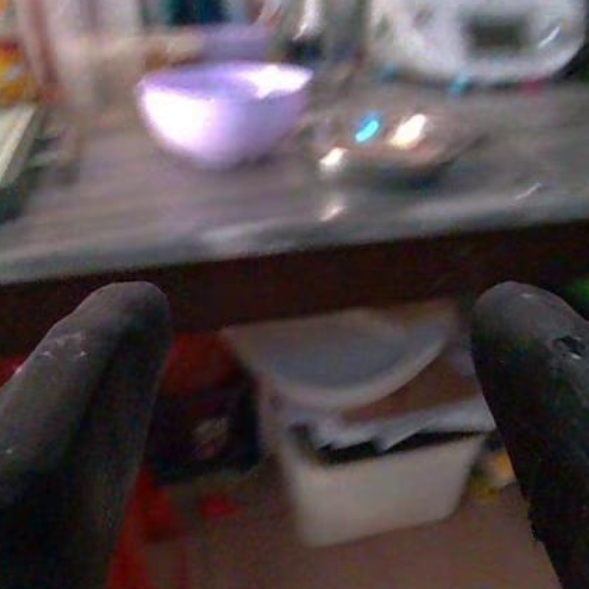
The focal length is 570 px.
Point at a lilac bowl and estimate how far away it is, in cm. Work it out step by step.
Position in the image: (220, 115)
Edge pixels: (143, 114), (301, 114)
Size in pixels = 301 - 143 = 158 px
True size ~ 12.6 cm
Distance = focal length * true size / size in pixels = 570 * 12.6 / 158 = 45.5 cm
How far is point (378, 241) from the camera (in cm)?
38.3
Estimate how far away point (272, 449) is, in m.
1.051
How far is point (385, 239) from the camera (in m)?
0.384
